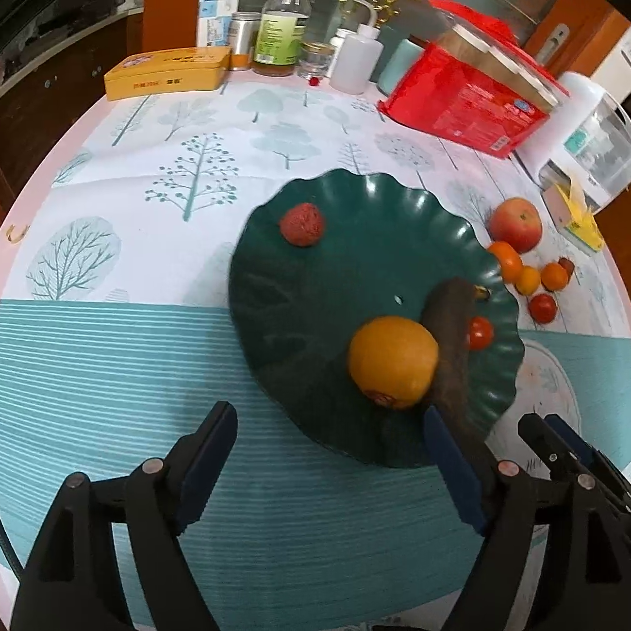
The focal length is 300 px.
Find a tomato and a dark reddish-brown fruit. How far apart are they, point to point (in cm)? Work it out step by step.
Tomato: pixel (481, 329), depth ≈ 21.0 cm
Dark reddish-brown fruit: pixel (303, 224), depth ≈ 19.7 cm
Offset in the image plane ≈ 15.4 cm
Depth offset = 21.0 - 19.7 = 1.3 cm
Distance = √(offset in the image plane² + depth offset²) = √(15.4² + 1.3²) = 15.5 cm
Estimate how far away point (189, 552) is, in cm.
12.8
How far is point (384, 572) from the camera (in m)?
0.151
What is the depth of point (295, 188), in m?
0.214
